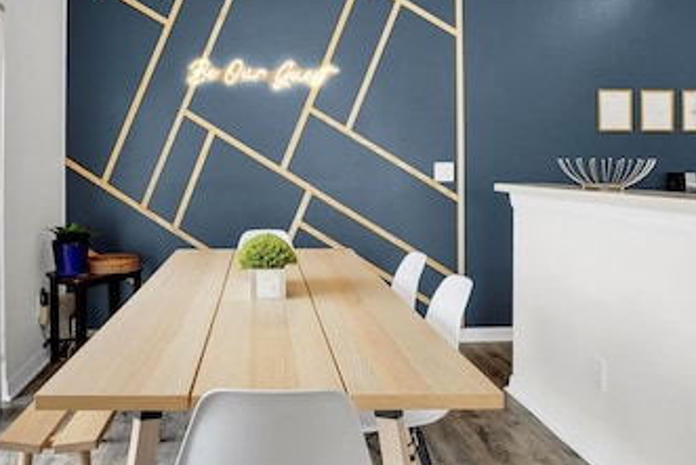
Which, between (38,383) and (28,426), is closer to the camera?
(28,426)

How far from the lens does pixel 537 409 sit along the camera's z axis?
3530 millimetres

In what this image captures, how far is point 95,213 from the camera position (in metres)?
4.36

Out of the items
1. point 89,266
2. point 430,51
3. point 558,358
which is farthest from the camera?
point 430,51

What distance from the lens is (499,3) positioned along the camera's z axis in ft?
15.2

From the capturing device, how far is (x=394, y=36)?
4.53 m

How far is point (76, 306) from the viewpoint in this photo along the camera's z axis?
3.77 m

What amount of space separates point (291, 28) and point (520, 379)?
2613 millimetres

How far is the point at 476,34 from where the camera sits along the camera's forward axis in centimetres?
463

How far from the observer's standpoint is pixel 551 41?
15.5 ft

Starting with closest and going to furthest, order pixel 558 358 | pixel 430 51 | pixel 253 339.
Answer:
pixel 253 339 → pixel 558 358 → pixel 430 51

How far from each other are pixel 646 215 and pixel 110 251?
130 inches

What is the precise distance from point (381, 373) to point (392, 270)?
10.4ft

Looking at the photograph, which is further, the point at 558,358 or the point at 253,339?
the point at 558,358

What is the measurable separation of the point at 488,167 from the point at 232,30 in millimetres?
2022

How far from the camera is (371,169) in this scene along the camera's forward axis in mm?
4585

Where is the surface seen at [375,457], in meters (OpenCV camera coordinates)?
(0.10, 0.92, 2.88)

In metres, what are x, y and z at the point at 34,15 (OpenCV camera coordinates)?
(-1.89, -1.31, 3.67)

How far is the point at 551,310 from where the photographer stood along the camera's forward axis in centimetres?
335

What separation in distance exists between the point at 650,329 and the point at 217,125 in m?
2.89

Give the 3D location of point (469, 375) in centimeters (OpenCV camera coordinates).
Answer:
(26, 31, 154)

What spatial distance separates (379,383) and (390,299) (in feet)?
2.81

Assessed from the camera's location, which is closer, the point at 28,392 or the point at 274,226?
the point at 28,392
